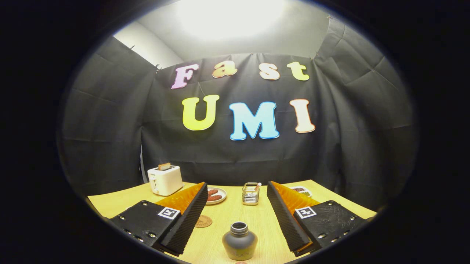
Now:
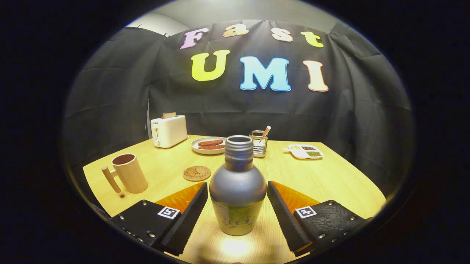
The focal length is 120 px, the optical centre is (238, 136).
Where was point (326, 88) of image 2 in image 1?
[312, 128]
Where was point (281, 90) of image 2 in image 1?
[269, 137]
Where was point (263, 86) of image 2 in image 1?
[253, 135]
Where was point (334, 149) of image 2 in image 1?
[324, 184]
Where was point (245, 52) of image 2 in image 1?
[234, 98]
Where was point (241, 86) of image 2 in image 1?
[232, 137]
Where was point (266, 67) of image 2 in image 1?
[254, 114]
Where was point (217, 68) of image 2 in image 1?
[208, 116]
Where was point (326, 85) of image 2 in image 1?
[313, 124]
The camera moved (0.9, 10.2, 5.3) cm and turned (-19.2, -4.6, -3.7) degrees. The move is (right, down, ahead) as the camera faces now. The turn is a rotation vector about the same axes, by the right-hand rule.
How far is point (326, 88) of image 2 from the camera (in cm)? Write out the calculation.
Same point in image 1: (312, 128)
Lens distortion: too large to triangulate
Depth by eye ≈ 57.6 cm
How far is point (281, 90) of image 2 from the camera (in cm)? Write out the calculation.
Same point in image 1: (269, 137)
Lens distortion: too large to triangulate
Depth by eye ≈ 66.3 cm
